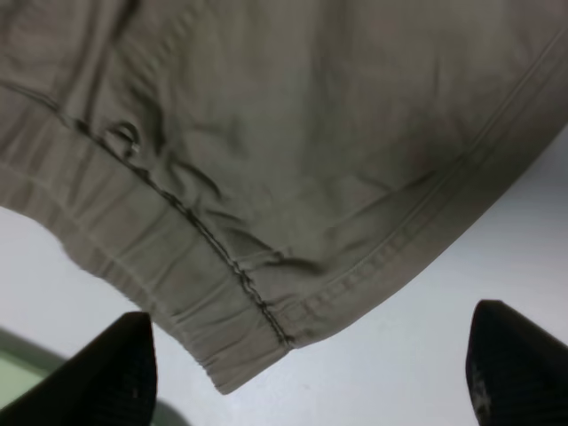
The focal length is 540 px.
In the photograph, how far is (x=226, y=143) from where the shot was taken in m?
0.28

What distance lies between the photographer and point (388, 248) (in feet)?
0.84

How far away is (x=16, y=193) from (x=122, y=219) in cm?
7.5

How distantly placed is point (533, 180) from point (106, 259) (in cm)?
21.0

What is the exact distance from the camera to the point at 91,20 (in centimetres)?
29.1

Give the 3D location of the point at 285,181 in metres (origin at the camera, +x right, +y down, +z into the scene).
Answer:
(0.001, -0.015, 0.269)

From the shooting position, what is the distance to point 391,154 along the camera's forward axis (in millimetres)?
256

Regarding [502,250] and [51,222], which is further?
[51,222]

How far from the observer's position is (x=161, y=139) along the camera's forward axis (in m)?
0.27

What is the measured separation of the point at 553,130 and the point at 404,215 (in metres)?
0.07

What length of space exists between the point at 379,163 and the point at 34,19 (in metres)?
0.20

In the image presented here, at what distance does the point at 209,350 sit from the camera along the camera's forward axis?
0.897 feet

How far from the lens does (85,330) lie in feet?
0.95

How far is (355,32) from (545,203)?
0.12 metres

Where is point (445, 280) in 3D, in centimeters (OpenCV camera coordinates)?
(7.5, 3.2, 25.2)

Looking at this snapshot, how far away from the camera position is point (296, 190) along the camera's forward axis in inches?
10.54

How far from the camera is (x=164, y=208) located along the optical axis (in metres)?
0.27

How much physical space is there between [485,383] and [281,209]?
0.17 m

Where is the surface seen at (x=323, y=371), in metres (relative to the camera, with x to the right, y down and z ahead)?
(0.019, 0.078, 0.263)
